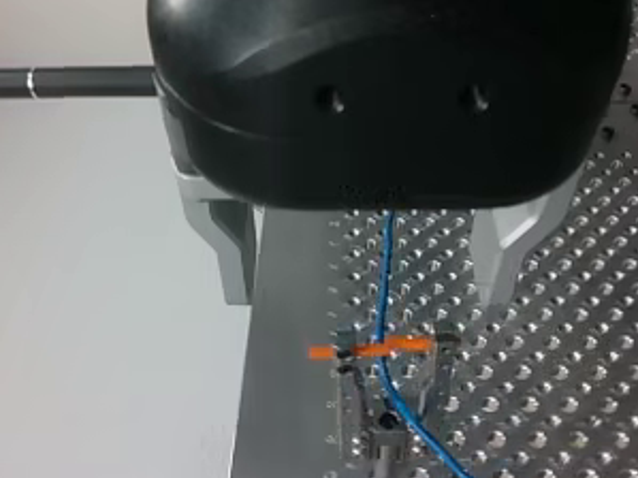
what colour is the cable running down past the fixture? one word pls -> Blue
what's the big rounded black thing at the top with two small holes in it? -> It looks like the body of the robot's gripper, with a jaw on each side.
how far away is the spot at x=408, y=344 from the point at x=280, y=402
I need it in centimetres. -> 18.8
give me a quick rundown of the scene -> A black gripper body with two grey jaws hangs over a metal surface covered in rows of holes. Below it, an orange strip lies across a small metal fixture, and a blue cable runs past it. The left side is a plain pale area with a dark bar near the top.
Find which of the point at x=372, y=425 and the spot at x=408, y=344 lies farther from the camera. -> point at x=372, y=425
